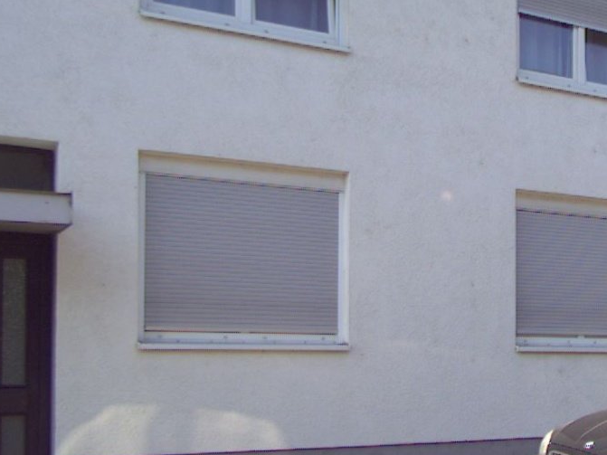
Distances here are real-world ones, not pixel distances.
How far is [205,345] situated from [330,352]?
1.21m

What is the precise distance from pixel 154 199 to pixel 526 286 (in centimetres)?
399

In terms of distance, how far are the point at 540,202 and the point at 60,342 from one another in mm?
5085

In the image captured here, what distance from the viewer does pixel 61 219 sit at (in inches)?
274

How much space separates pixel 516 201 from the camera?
31.0ft

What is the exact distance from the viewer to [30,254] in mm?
7782

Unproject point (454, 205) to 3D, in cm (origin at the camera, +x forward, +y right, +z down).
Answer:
(901, 154, -22)

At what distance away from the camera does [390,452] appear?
846 centimetres

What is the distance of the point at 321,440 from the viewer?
8.21m

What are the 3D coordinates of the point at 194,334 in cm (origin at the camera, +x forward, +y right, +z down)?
(802, -95, 92)

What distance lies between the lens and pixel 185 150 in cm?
807

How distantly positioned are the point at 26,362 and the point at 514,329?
479cm

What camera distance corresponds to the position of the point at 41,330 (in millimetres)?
7763

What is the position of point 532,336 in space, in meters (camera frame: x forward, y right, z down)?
(9.32, 2.46, 1.11)

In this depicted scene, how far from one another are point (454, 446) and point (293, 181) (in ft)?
9.83

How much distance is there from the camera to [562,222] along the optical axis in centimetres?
964

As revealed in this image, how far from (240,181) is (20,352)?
2353 mm

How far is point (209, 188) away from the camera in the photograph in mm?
8234
